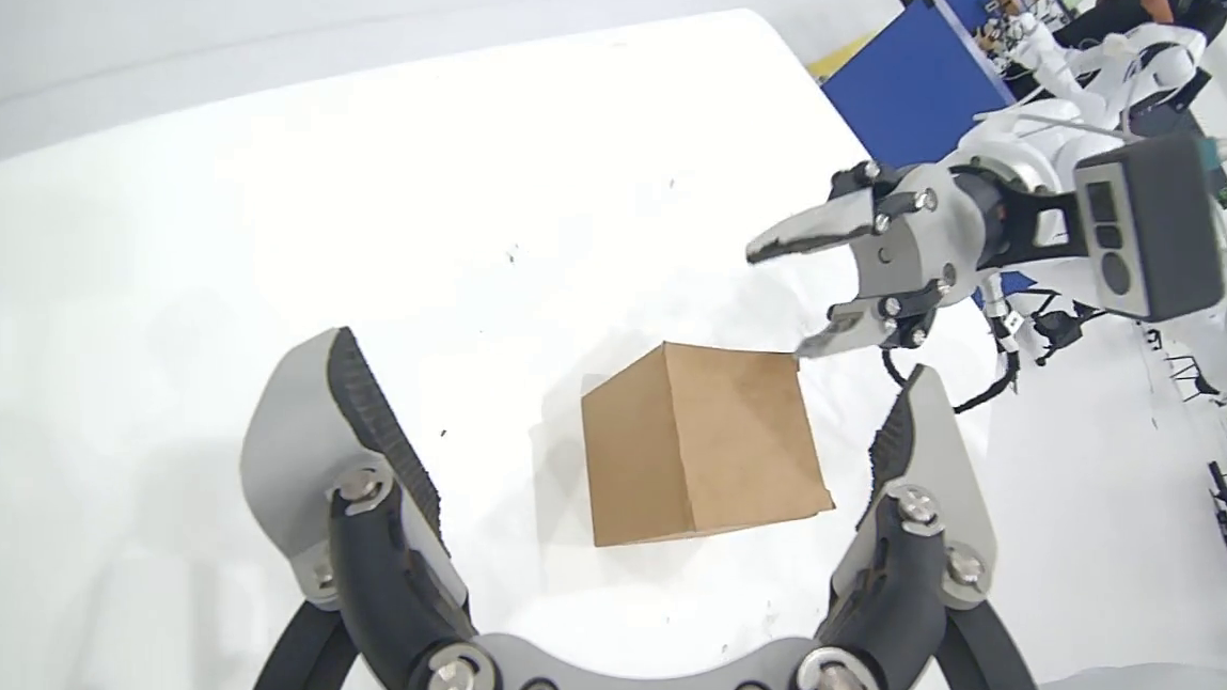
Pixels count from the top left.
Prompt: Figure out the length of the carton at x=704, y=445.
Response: 4.6in

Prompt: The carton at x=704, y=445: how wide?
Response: 3.3in

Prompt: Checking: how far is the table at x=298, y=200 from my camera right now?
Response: 9.4in

